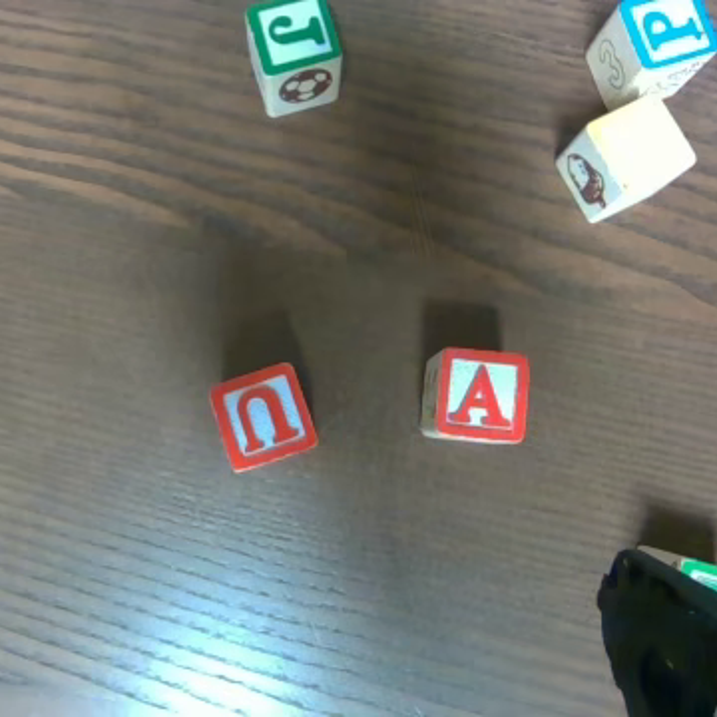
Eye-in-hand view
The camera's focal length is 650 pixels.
1. What direction, left or right, puts the gripper in line with the cube at x=630, y=152? Tell me briefly.
Right, as far as I can tell.
2. Is the block at x=293, y=40 beyond where the jaws end up after a 0.43 metres advance along their pointing direction? Reply YES or NO.
NO
3. Where is the block at x=293, y=40 left-right relative to the gripper fingers, and how far? Tell me briefly.
0.003 metres right or so.
